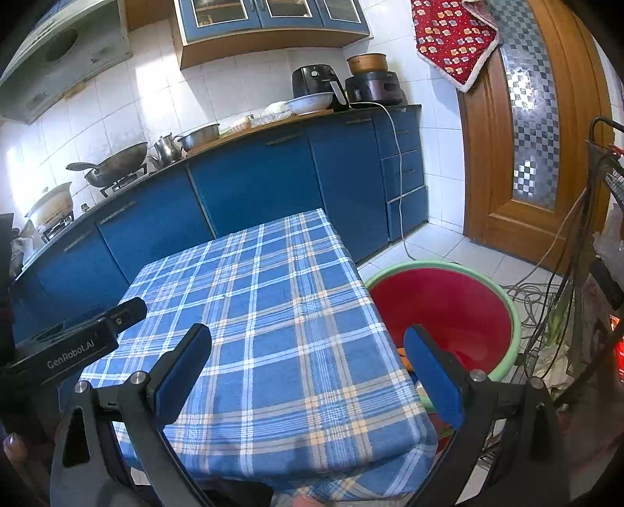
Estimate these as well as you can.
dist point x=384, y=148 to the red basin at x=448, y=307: 96 centimetres
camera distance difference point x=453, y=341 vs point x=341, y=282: 6 centimetres
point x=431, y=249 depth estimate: 124 centimetres
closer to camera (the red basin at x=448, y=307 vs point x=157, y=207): the red basin at x=448, y=307
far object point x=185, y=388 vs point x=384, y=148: point x=384, y=148
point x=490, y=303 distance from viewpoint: 28 centimetres
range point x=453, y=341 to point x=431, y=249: 96 centimetres
